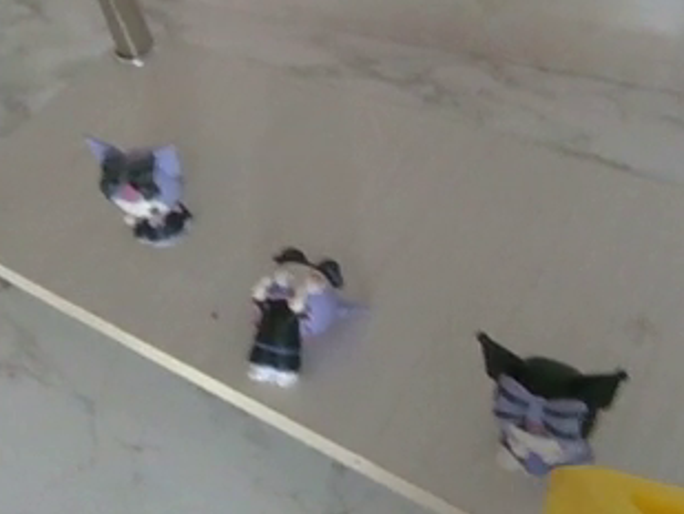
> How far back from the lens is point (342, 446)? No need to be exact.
37 centimetres
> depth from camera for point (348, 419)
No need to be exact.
37 centimetres
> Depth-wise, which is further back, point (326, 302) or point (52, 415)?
Point (52, 415)
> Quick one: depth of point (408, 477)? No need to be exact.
35 centimetres
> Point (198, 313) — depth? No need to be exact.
42 centimetres
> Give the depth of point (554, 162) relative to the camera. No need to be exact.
46 centimetres
